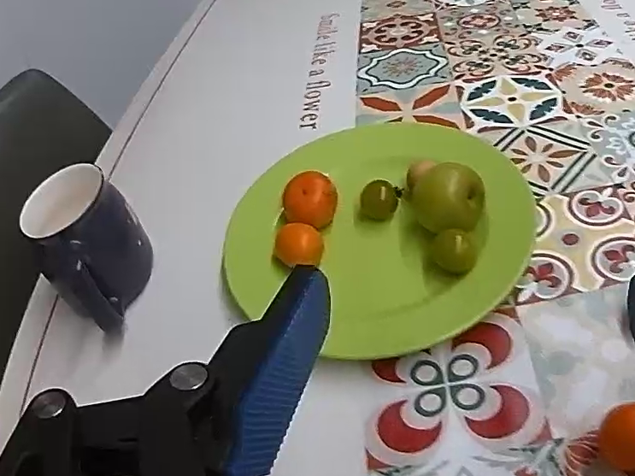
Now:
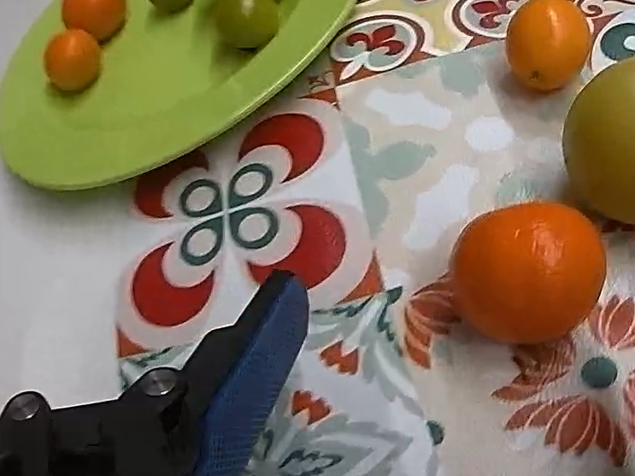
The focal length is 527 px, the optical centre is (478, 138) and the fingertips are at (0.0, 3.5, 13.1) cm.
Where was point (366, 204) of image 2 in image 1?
[541, 389]
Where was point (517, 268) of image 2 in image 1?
[632, 431]
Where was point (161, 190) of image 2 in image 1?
[394, 363]
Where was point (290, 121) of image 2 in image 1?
[487, 328]
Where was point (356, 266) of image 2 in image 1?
[536, 424]
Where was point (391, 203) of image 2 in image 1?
[556, 389]
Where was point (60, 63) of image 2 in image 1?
[294, 251]
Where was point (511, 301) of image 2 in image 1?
[626, 448]
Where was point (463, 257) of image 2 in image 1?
[604, 426]
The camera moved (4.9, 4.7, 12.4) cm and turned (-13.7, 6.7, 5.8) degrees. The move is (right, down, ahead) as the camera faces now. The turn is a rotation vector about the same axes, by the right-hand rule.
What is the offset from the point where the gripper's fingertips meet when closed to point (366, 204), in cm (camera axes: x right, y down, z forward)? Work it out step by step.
In image 1: (541, 389)
Lens distortion: too large to triangulate
Estimated depth ≈ 17.2 cm
Right of the camera ≈ -3.8 cm
Down from the camera ≈ 2.2 cm
Offset = (right, down, depth) − fingertips = (-3.8, 2.2, 17.2) − (0.0, 3.5, 13.1) = (-3.8, -1.3, 4.1) cm
Would the fingertips close on that exact spot? no
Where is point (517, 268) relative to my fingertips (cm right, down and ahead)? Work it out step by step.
In image 1: (632, 431)
Lens distortion: too large to triangulate
Estimated depth ≈ 11.8 cm
Right of the camera = (x − centre x) × depth / focal length = (517 − 478) × 11.8 / 527 = 0.9 cm
Down from the camera = (y − centre y) × depth / focal length = (268 − 138) × 11.8 / 527 = 2.9 cm
Offset = (right, down, depth) − fingertips = (0.9, 2.9, 11.8) − (0.0, 3.5, 13.1) = (0.9, -0.6, -1.3) cm
Would the fingertips close on that exact spot? yes
